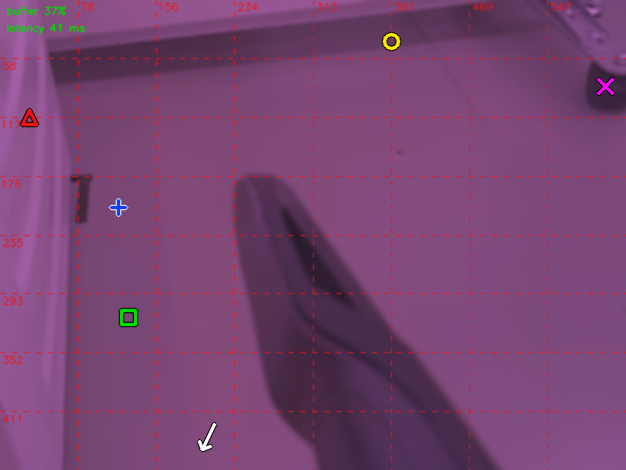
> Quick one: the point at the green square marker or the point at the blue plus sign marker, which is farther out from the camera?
The point at the blue plus sign marker.
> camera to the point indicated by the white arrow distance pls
0.593 m.
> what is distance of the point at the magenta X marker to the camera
0.895 m.
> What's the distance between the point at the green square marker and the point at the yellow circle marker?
0.525 m.
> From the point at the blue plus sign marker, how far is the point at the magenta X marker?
0.498 m.
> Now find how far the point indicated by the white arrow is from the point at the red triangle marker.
0.271 m.
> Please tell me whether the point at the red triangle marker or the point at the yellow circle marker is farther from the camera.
The point at the yellow circle marker.
